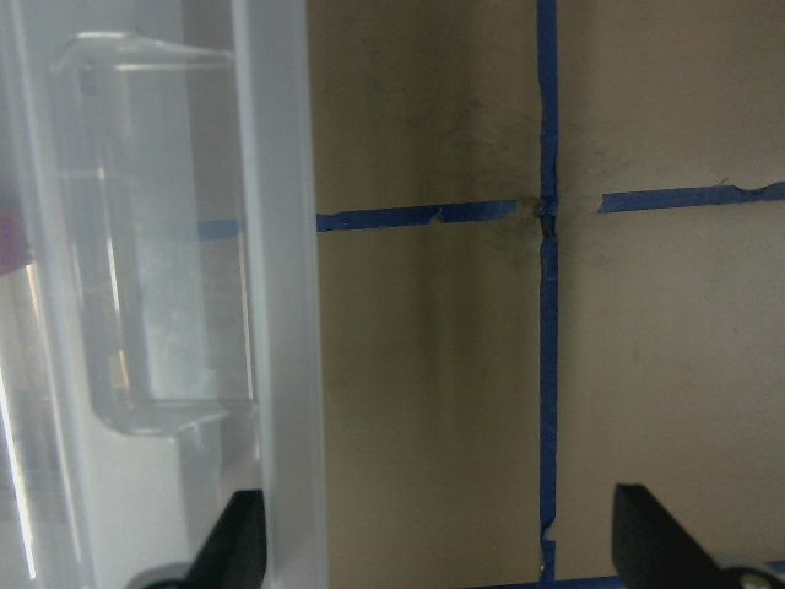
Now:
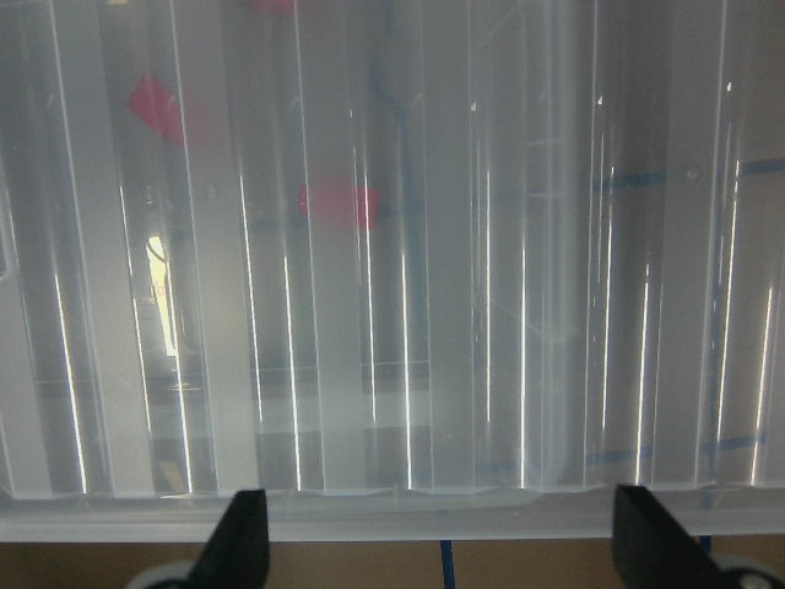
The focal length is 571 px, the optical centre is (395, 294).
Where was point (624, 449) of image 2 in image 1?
out of view
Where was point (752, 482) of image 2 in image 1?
out of view
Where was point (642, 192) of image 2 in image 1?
[451, 234]
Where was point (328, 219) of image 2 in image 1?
out of view
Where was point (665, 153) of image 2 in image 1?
[486, 178]
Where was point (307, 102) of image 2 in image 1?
out of view
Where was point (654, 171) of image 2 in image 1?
[469, 203]
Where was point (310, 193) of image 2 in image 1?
out of view
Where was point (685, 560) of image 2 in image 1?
on the gripper
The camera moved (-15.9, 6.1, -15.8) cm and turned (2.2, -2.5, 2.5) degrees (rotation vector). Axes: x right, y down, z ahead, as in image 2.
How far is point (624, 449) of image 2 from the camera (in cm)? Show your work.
Same point in image 1: out of view, so can't triangulate
Depth by eye ≈ 50.6 cm
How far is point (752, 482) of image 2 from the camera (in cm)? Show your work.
Same point in image 1: out of view, so can't triangulate
Depth by eye ≈ 51.1 cm
